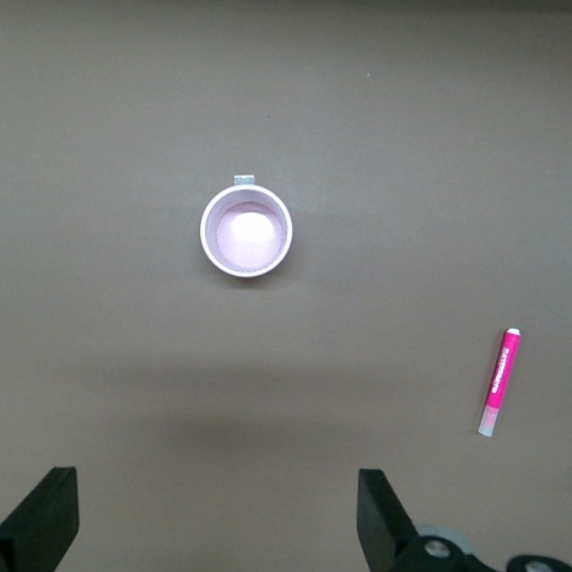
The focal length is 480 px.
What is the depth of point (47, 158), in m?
0.551
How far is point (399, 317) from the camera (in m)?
0.560
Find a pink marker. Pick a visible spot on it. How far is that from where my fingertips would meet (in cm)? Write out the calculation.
Where the fingertips would meet: pixel (219, 479), depth ≈ 16.4 cm
Pink marker: pixel (511, 340), depth ≈ 55.4 cm
Ahead = object depth - fingertip depth = 55.4 - 16.4 = 39.0 cm
Right of the fingertips ≈ 31.7 cm
Down from the fingertips ≈ -1.5 cm
Total distance = √(ahead² + right² + down²) = √(39.0² + 31.7² + (-1.5)²) = 50.3 cm
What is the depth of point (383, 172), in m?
0.545
